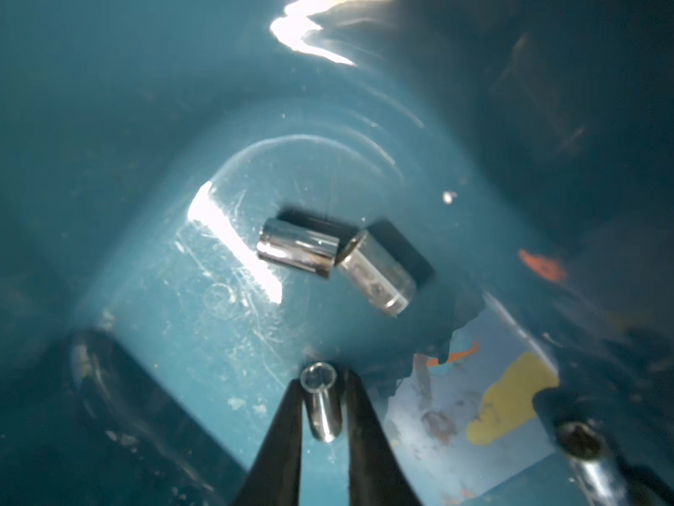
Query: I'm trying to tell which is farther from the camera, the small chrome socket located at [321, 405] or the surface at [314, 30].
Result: It's the small chrome socket located at [321, 405].
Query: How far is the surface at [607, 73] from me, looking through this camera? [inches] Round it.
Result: It's about 3 inches away.
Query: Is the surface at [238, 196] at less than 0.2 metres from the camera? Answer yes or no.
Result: yes
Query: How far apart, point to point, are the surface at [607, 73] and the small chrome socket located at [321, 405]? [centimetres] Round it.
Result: ~11 centimetres
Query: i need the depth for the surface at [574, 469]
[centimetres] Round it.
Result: Depth: 10 centimetres.
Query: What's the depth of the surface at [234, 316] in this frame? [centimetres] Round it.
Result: The surface at [234, 316] sits about 9 centimetres away.
